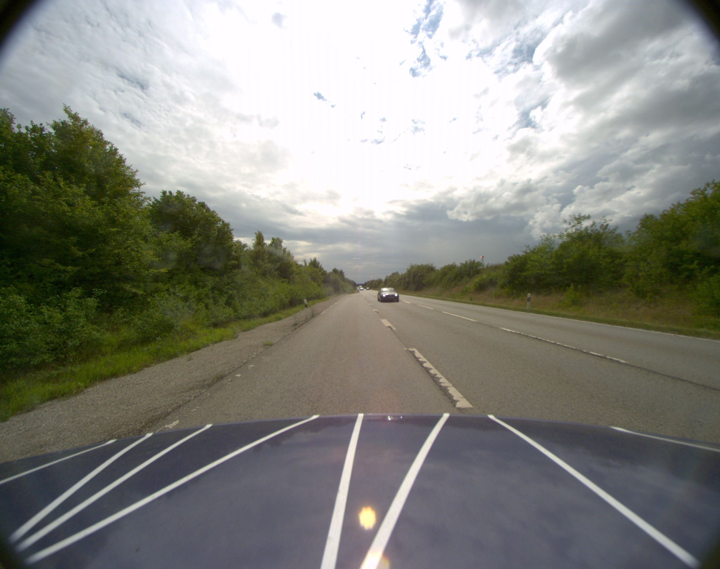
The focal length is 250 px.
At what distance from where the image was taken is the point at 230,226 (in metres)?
15.4

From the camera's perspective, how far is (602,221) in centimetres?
1838

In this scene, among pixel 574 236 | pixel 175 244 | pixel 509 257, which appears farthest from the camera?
pixel 509 257

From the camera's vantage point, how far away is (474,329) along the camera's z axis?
9237 millimetres

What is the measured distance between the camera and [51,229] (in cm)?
614

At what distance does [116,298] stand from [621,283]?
23494 mm

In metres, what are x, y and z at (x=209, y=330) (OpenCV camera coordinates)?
(-6.38, 1.81, 10.58)

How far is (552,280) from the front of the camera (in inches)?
717

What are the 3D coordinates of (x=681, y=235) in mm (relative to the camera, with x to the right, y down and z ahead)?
(14922, -2421, 11784)

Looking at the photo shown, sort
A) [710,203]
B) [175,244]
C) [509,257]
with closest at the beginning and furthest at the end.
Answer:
1. [175,244]
2. [710,203]
3. [509,257]

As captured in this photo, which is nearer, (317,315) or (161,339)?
(161,339)

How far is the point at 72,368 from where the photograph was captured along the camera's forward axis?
18.4ft

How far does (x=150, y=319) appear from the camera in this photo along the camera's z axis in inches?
288

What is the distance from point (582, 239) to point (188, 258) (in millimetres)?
25632

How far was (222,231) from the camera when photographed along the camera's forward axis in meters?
13.8

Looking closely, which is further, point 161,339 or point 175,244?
point 175,244

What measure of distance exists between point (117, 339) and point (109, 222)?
12.1 feet

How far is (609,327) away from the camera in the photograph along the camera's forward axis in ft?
29.4

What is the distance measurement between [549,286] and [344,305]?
54.5 ft

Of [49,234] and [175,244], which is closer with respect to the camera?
[49,234]

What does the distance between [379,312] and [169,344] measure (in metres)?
10.8

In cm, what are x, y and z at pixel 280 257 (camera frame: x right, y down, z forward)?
(-1024, -369, 3180)

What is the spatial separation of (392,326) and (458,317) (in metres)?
4.37
